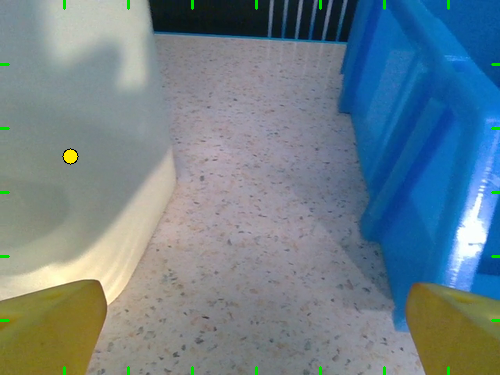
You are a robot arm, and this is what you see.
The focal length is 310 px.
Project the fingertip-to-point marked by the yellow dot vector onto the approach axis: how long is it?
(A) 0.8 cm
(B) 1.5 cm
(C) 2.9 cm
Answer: (C)
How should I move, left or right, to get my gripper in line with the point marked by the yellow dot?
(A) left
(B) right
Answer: (A)
